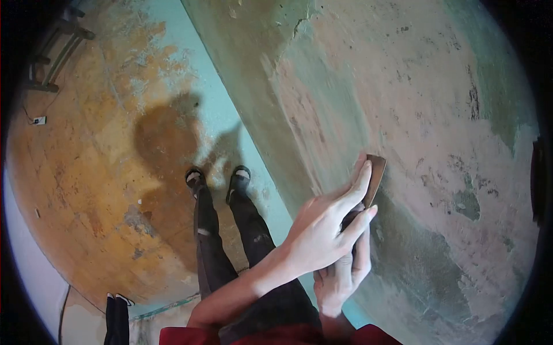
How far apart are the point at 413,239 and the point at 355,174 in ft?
0.455

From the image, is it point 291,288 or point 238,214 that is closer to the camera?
point 291,288

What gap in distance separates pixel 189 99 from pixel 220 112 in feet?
0.655

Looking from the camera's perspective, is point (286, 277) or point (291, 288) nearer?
point (286, 277)

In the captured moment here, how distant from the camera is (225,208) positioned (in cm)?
115.0

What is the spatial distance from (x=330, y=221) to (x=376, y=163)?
0.092m

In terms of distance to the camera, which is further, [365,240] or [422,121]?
[365,240]

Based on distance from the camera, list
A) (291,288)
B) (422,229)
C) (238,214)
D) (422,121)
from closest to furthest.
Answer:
(422,121) → (422,229) → (291,288) → (238,214)

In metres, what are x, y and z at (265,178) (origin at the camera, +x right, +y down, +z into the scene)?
(-0.060, -0.019, 1.151)

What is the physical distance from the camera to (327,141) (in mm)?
293

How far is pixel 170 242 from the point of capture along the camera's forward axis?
1051mm

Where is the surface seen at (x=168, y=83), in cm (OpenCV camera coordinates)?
(-57.6, -53.3, 72.6)

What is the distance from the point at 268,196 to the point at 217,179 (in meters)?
0.367

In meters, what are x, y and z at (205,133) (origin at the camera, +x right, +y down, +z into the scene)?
(-0.388, -0.268, 0.909)

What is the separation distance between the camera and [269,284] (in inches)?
8.00

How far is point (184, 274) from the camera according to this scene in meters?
1.186

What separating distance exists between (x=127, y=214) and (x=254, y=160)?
3.103 feet

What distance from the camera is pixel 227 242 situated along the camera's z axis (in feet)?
3.915

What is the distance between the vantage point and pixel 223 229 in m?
1.181

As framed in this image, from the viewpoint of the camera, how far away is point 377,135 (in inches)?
7.00

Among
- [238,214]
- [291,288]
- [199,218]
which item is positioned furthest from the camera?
[238,214]

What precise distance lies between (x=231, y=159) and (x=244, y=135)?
16.2cm

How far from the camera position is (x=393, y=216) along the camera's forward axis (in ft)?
0.719
